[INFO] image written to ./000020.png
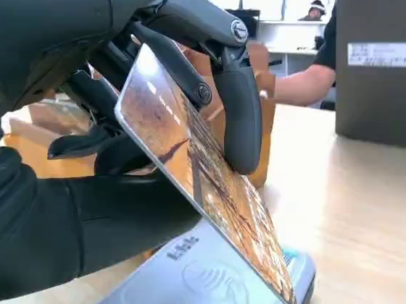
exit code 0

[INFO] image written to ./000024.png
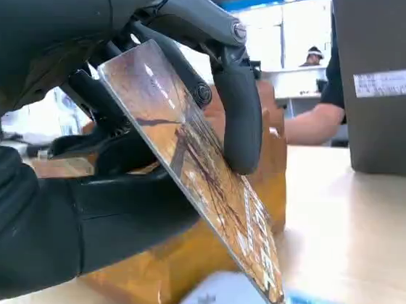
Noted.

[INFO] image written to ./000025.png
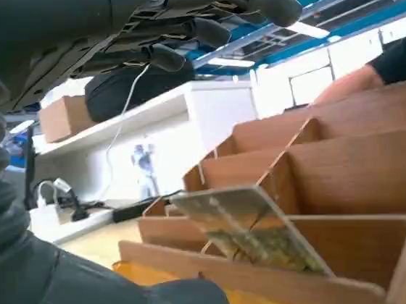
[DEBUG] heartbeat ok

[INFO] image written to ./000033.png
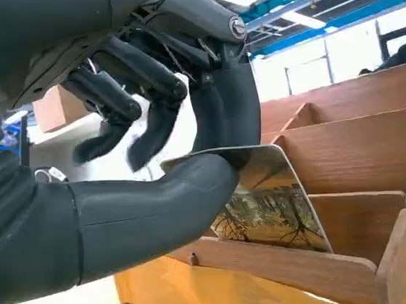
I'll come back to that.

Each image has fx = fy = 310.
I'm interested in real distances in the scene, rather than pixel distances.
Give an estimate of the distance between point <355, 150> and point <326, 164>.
1.0 inches
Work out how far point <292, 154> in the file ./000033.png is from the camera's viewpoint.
9.5 inches
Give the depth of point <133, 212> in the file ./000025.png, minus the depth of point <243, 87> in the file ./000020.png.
23.3 inches
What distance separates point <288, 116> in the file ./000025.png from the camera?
11.7 inches
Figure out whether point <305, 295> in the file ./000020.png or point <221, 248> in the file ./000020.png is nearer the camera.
Point <305, 295> in the file ./000020.png
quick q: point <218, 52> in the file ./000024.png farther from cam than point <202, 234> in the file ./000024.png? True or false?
False
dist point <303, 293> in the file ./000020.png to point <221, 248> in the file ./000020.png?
2.1 inches
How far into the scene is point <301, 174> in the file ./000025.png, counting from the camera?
9.5 inches
